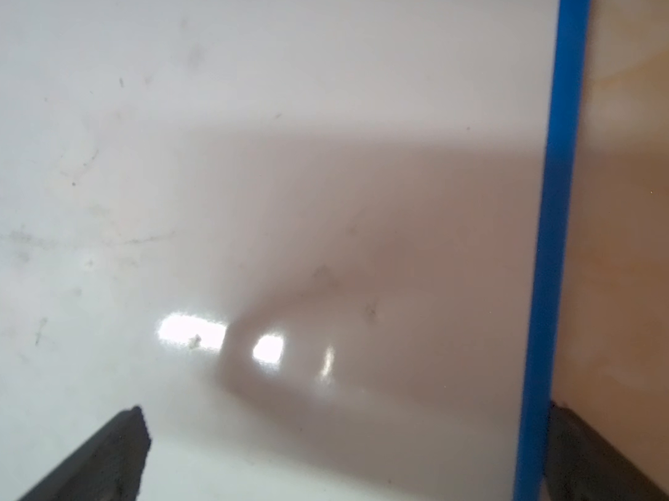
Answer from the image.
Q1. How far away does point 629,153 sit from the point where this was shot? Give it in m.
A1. 0.088 meters.

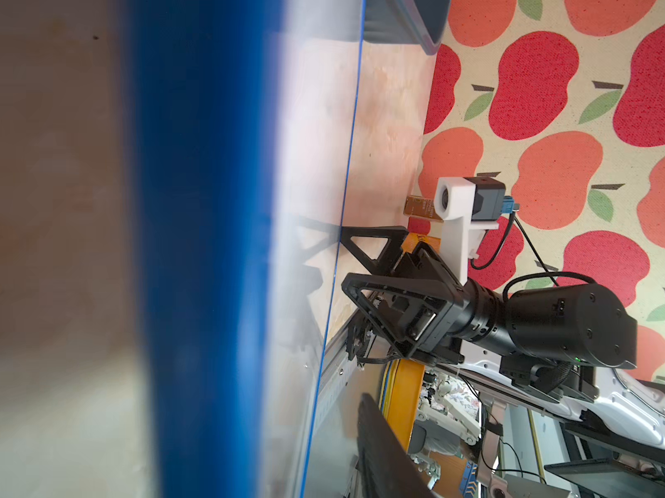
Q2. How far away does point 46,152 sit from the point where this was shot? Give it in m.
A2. 0.081 meters.

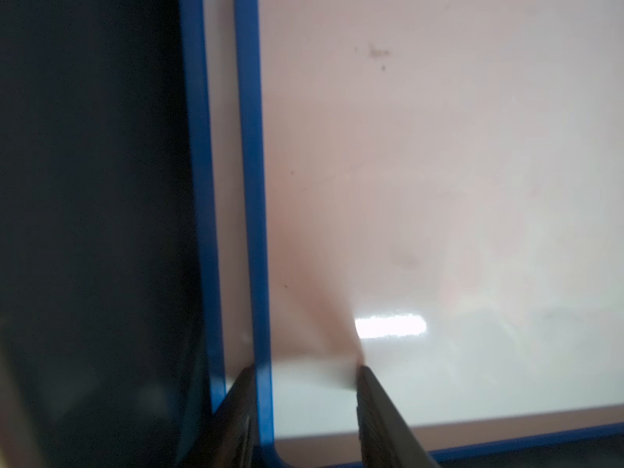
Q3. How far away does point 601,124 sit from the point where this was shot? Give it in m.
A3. 0.083 meters.

